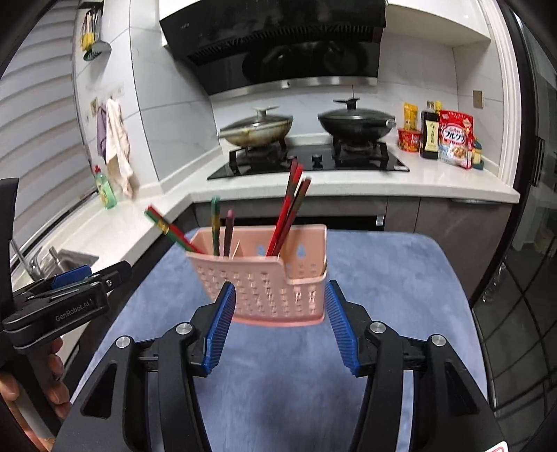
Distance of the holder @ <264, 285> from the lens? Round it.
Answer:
about 11in
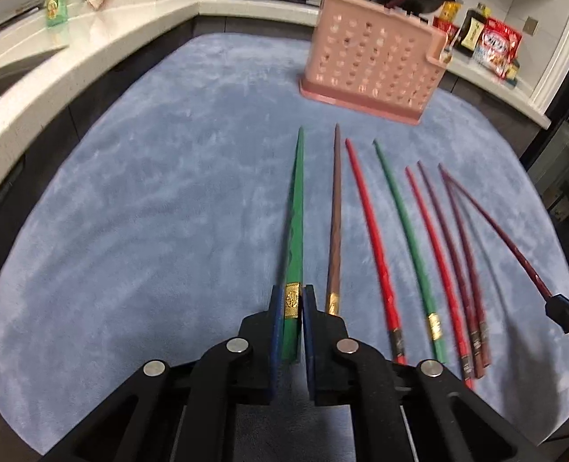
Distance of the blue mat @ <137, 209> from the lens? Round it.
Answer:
about 7in
